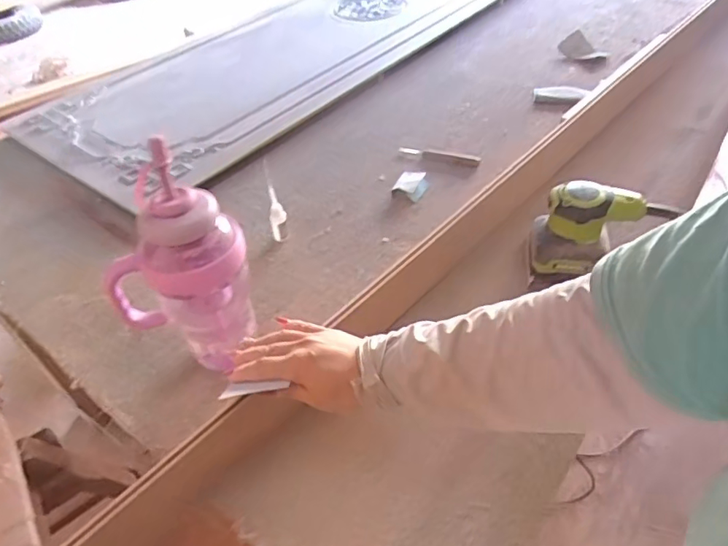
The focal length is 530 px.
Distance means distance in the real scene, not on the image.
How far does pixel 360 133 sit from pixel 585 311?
0.77 metres

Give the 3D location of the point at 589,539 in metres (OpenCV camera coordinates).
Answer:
(0.524, 0.618, 1.225)

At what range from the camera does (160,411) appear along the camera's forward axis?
2.047ft

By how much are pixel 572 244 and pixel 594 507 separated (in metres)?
0.86

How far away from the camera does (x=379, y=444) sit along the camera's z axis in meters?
0.59

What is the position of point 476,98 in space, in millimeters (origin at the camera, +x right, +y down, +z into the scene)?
(248, -385, 1163)

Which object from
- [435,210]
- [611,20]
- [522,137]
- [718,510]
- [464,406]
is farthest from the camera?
[611,20]

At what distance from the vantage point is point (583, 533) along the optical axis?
1.23 metres

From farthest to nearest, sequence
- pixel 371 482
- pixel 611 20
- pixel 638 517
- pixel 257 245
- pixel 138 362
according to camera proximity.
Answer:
pixel 611 20, pixel 638 517, pixel 257 245, pixel 138 362, pixel 371 482

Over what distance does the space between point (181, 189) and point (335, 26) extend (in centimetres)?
100.7

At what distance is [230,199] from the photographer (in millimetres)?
902

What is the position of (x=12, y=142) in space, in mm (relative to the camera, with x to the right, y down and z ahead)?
(-676, -250, 1013)

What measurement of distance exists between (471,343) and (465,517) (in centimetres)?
20.4

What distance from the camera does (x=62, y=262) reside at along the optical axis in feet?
2.66

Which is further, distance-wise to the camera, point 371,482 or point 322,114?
point 322,114

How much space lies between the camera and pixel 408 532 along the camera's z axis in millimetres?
506

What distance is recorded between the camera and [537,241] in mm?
706

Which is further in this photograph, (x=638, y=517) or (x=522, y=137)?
(x=638, y=517)

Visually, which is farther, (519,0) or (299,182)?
(519,0)

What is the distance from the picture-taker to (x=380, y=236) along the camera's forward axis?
32.93 inches

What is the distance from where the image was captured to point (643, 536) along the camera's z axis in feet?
4.05

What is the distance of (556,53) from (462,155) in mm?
592

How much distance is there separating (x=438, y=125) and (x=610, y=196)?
48.4 cm
